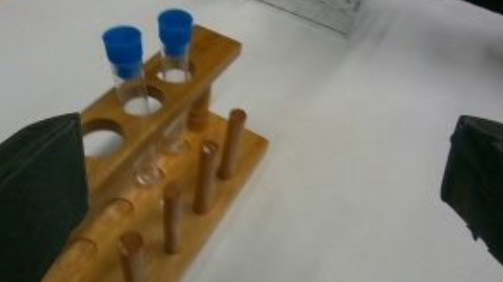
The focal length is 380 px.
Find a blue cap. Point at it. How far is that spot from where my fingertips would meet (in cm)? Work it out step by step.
Where the fingertips would meet: pixel (260, 140), depth ≈ 11.4 cm
Blue cap: pixel (174, 18), depth ≈ 17.5 cm
Ahead = object depth − fingertip depth = 17.5 − 11.4 = 6.1 cm
Right of the fingertips ≈ -3.5 cm
Down from the fingertips ≈ -5.3 cm
Straight-line distance = √(ahead² + right² + down²) = √(6.1² + (-3.5)² + (-5.3)²) = 8.8 cm
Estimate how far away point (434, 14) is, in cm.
46.5
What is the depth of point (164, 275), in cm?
19.5
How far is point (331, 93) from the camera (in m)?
0.338
